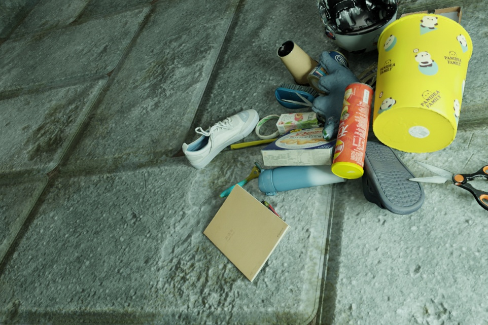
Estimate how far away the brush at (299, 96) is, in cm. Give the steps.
Edge pixels: (275, 89), (318, 96)
True span parallel to the image plane ≈ 12.4 cm
Apparent span = √((318 - 275)² + (96 - 89)²) = 44 px
Focal length ≈ 470 px
Depth = focal length · true span / apparent span = 470 · 12.4 / 44 = 132.5 cm
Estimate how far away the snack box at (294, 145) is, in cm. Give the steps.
Edge pixels: (261, 150), (334, 148)
True span parallel to the image plane ≈ 18.0 cm
Apparent span = √((334 - 261)² + (150 - 148)²) = 73 px
Depth = focal length · true span / apparent span = 470 · 18.0 / 73 = 115.9 cm
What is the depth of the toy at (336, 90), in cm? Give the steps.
Edge pixels: (340, 63), (327, 139)
True span parallel to the image plane ≈ 19.8 cm
Apparent span = √((340 - 327)² + (139 - 63)²) = 77 px
Depth = focal length · true span / apparent span = 470 · 19.8 / 77 = 120.9 cm
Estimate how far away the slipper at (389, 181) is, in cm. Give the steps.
Edge pixels: (367, 142), (420, 206)
True span parallel to the image plane ≈ 18.6 cm
Apparent span = √((420 - 367)² + (206 - 142)²) = 83 px
Depth = focal length · true span / apparent span = 470 · 18.6 / 83 = 105.3 cm
